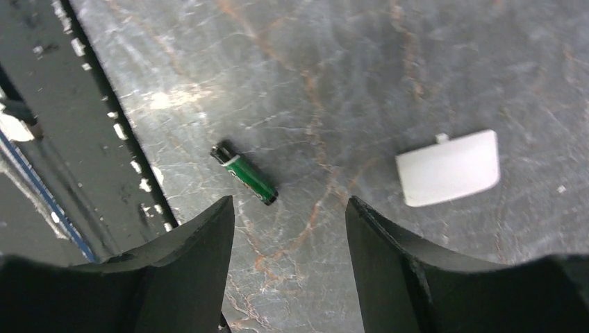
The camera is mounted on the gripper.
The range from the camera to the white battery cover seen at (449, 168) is 156 millimetres.
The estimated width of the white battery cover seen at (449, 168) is 50 millimetres.
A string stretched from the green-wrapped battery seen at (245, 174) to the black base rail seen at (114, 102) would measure 72 millimetres.
